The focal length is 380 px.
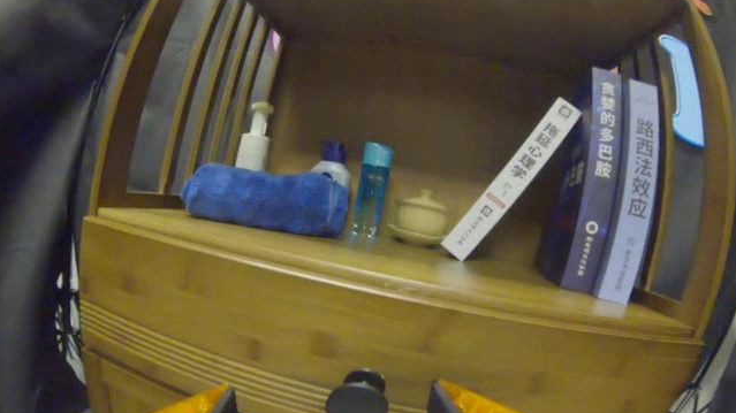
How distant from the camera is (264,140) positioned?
1.741ft

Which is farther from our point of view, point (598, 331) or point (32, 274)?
point (32, 274)

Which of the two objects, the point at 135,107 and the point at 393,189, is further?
the point at 393,189

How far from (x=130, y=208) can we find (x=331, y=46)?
0.47 m

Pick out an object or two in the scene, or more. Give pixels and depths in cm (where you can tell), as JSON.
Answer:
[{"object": "little lidded jar", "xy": [422, 216], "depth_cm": 47.7}, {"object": "rolled blue towel", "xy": [266, 199], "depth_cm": 35.4}, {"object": "pump bottle", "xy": [253, 138], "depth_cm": 52.2}, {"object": "round dark knob", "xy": [357, 400], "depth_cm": 19.5}, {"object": "countertop", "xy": [422, 268]}]

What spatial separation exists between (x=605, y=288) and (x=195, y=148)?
480 mm

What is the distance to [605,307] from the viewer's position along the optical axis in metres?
0.26

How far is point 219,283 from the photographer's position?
244 millimetres

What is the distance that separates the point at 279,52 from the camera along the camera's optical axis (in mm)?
590

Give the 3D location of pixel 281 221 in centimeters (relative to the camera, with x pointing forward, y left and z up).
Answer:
(36.1, 8.4, -1.6)

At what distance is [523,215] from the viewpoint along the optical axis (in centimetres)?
55.6

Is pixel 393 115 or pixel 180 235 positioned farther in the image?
pixel 393 115

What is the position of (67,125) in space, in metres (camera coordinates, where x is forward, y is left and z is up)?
(0.535, 0.562, 0.201)

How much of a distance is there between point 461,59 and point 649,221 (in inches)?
17.03

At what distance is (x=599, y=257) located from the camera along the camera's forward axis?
31.9 cm

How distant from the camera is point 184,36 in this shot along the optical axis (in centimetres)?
62.4

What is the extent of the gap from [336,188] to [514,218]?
0.31m

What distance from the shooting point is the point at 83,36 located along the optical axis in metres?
0.50
